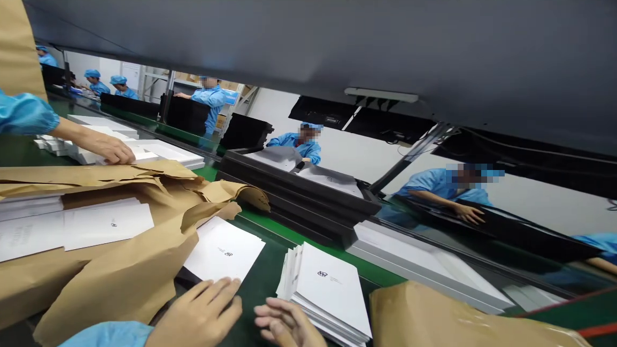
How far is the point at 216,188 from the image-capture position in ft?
1.372

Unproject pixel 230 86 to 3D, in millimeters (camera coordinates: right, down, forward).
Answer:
(-990, -1618, 2094)

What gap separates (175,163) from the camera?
1.416 ft

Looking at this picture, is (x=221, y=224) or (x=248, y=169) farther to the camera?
(x=248, y=169)

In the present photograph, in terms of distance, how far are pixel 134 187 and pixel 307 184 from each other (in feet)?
1.632

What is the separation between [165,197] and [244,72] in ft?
4.357

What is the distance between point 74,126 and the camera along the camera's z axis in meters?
0.186

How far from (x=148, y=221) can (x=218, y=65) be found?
159.3 centimetres

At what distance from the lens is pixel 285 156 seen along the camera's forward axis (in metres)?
0.655

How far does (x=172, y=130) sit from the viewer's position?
1.466 meters

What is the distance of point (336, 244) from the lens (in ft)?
1.895

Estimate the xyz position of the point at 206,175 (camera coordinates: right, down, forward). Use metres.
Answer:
(-0.441, 0.015, 0.667)

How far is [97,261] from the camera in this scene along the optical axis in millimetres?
124

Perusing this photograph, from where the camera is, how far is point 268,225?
52.0 cm

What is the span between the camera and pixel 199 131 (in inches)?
61.24

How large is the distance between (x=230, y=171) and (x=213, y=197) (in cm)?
15.0

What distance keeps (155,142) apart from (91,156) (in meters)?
0.467

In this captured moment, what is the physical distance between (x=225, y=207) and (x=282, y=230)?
23.8 centimetres

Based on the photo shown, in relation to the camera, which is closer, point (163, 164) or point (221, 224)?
point (221, 224)

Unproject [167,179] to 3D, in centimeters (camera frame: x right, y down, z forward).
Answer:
(-46.6, 3.0, 45.3)
